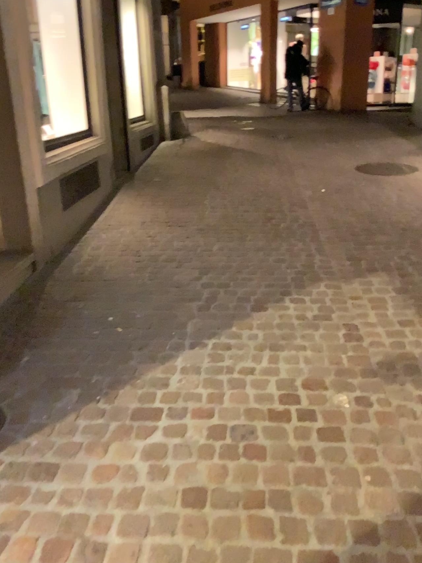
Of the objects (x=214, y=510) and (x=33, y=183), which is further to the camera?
(x=33, y=183)

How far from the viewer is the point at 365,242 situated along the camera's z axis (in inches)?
156

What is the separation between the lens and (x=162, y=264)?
11.9 ft

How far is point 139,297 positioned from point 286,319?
90 cm

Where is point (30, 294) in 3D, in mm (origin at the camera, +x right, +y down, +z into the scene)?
(-1091, 81, 3191)

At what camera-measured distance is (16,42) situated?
320 cm

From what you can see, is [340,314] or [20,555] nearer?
[20,555]

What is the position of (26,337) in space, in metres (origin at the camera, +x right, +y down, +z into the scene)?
(-0.96, 0.29, 2.73)

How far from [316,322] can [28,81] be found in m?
2.33

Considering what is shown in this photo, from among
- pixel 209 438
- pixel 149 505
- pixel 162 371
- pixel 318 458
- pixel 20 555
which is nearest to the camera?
pixel 20 555

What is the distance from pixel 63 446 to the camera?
6.51ft

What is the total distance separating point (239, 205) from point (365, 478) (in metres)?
3.49

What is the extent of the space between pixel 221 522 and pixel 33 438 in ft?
2.73

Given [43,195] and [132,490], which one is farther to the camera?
[43,195]

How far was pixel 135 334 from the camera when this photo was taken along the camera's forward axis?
274 cm

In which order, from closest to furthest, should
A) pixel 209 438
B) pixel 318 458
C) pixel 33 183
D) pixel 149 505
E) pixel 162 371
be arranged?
pixel 149 505 → pixel 318 458 → pixel 209 438 → pixel 162 371 → pixel 33 183

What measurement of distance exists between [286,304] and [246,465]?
1325mm

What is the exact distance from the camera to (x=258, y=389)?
90.0 inches

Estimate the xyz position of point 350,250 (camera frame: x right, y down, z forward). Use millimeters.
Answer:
(1029, -230, 3827)

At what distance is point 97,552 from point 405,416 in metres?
1.26

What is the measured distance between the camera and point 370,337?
2664 mm

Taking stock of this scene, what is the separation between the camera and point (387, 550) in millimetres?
1523

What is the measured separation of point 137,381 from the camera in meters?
2.36
